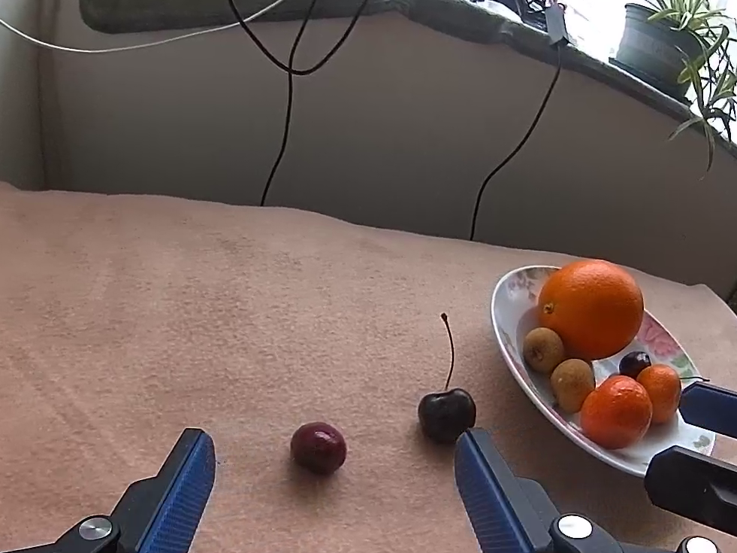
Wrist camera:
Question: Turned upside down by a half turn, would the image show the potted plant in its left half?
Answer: Yes.

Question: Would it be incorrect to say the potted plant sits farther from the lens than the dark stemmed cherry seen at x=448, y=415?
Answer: No.

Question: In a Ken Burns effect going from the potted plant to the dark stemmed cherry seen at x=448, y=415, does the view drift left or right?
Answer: Left.

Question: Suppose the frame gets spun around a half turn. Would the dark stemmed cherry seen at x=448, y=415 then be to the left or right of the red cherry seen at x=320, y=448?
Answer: Left.

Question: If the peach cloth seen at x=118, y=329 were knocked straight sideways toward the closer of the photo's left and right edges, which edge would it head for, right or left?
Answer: Left.

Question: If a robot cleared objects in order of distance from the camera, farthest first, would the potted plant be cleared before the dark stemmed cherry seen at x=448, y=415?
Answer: Yes.

